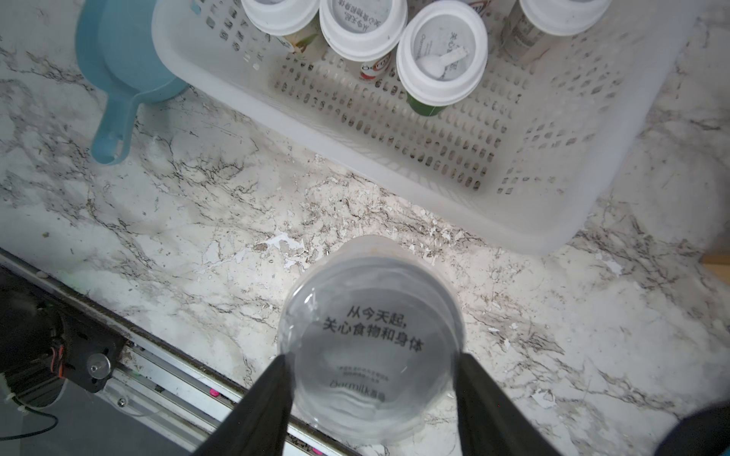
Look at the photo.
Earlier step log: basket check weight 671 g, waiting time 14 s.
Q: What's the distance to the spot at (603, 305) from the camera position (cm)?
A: 27.7
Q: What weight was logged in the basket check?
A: 671 g
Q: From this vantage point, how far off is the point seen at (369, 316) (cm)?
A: 8.4
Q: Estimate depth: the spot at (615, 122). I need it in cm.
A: 17.7
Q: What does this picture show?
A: A gripper's dark fingers are around a jar with a round lid bearing Chinese writing, above a marble-patterned surface with a white plastic basket of lidded jars nearby.
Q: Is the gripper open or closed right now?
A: Partly open, around a jar
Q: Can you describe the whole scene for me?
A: A white perforated basket holding several white-lidded jars sits on a white and grey marble-patterned surface, with a blue item with a handle beside it. In front, two dark gripper fingers are on either side of a jar whose pale lid has Chinese characters printed on it. Part of a dark device with metal rails shows at the lower left.
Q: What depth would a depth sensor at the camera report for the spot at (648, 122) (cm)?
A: 26.9
